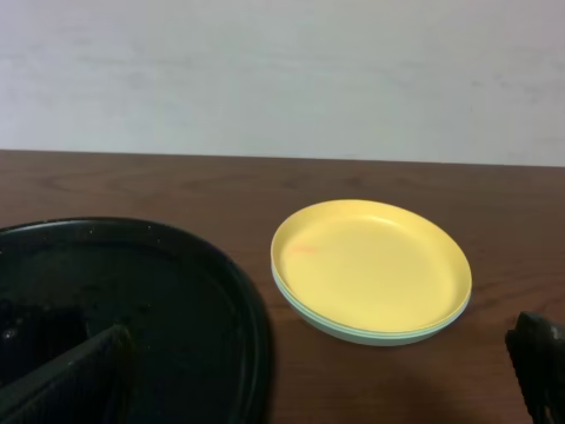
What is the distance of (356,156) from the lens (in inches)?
24.23

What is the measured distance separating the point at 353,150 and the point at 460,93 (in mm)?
183

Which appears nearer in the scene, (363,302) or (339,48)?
(363,302)

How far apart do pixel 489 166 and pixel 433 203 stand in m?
0.189

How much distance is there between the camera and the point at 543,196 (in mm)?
520

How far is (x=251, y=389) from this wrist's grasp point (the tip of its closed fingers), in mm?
181

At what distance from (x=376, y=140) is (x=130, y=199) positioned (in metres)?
0.370

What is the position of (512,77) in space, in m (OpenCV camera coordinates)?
(0.345, -0.203, 0.544)

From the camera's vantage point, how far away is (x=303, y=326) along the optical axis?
314 millimetres

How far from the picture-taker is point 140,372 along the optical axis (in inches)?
10.91

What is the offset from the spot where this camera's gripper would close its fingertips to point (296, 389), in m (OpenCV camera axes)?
(0.003, 0.089, 0.171)

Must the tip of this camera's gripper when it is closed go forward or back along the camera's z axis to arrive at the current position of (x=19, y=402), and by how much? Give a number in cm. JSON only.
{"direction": "back", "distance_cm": 3.0}

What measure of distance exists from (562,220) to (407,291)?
0.281m

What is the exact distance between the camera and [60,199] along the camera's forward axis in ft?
1.609

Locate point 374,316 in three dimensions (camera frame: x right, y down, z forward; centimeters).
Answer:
(7.8, 8.8, 31.7)

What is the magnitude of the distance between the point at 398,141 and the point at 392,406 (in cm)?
43.9

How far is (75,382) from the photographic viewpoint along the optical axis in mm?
77

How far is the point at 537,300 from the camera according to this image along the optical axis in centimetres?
33.8

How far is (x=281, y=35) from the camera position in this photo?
0.527 m

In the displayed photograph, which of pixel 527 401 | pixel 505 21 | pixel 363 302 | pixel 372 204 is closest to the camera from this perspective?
pixel 527 401

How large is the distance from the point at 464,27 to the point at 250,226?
408 millimetres

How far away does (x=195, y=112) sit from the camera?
585 millimetres

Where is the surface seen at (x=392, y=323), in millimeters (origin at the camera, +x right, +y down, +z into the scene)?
(92, 92, 310)

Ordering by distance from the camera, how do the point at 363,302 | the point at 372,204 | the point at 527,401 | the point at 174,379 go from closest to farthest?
the point at 527,401, the point at 174,379, the point at 363,302, the point at 372,204

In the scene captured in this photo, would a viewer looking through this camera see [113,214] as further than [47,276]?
Yes

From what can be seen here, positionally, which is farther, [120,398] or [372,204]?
[372,204]

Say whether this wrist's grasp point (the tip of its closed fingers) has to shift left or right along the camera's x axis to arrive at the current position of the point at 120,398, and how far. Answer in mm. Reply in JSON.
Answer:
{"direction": "left", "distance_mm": 45}
